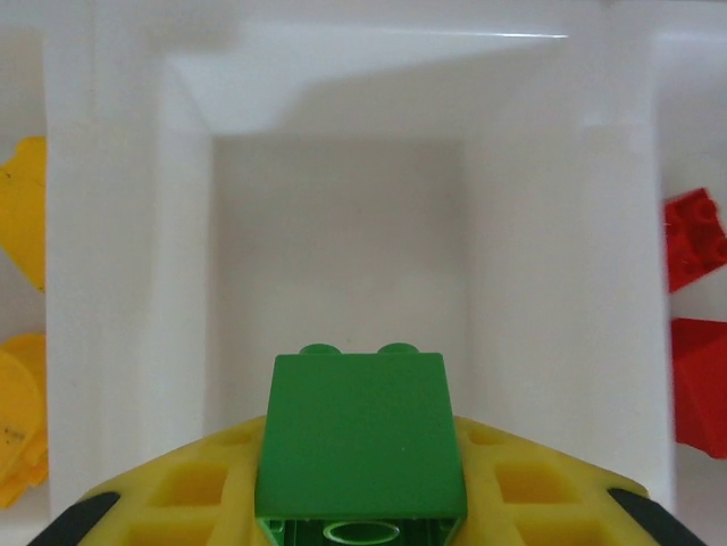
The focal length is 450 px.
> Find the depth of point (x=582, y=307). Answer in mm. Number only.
106
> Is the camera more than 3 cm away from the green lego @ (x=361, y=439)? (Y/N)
Y
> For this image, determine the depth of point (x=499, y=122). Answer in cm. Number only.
14.1
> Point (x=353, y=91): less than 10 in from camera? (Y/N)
Y
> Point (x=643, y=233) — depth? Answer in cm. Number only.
10.6
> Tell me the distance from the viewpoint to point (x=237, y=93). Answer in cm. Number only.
13.1
